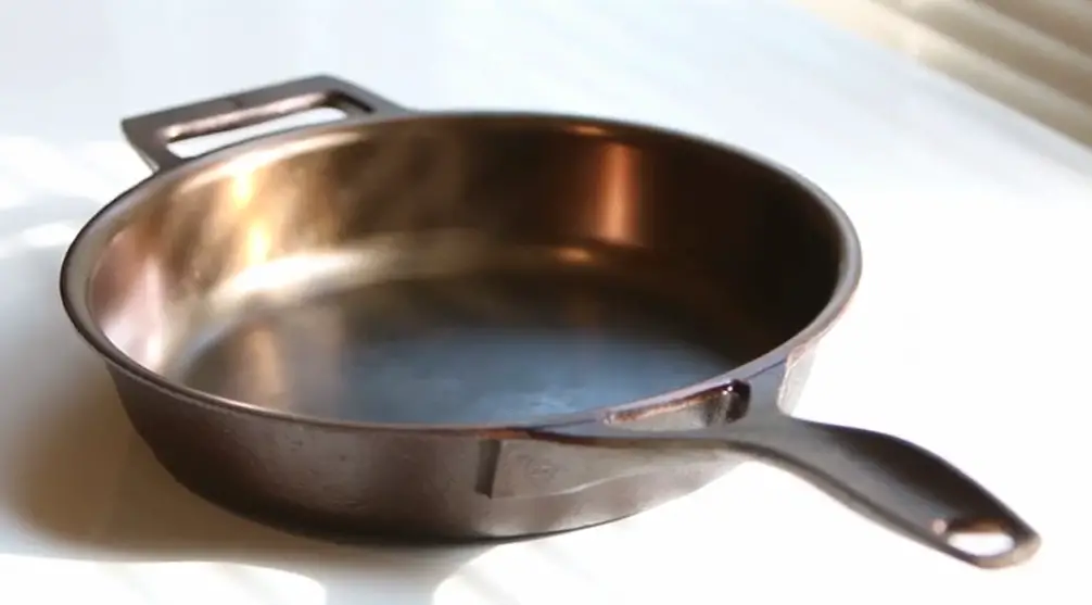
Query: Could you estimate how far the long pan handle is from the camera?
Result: around 64.0 centimetres
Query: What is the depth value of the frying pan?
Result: around 85.5 centimetres
